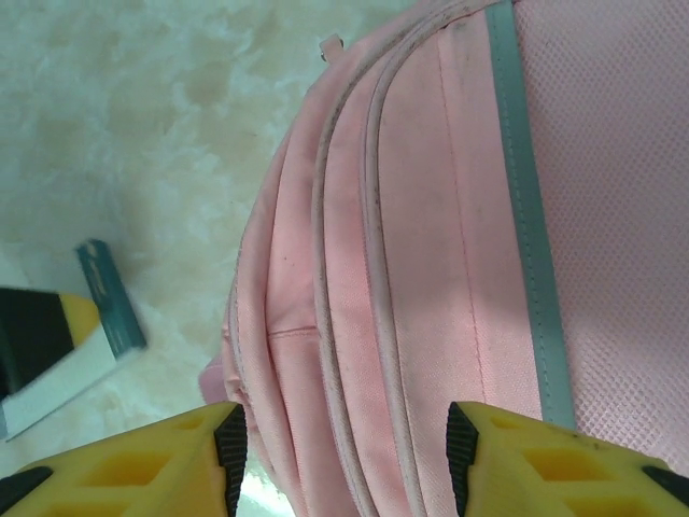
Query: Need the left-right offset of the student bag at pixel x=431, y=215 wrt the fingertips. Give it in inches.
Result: 1.3 in right
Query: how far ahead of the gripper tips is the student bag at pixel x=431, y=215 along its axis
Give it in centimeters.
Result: 8.4 cm
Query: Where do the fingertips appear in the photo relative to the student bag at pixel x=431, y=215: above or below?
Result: below
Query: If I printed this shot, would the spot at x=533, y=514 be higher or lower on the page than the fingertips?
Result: lower
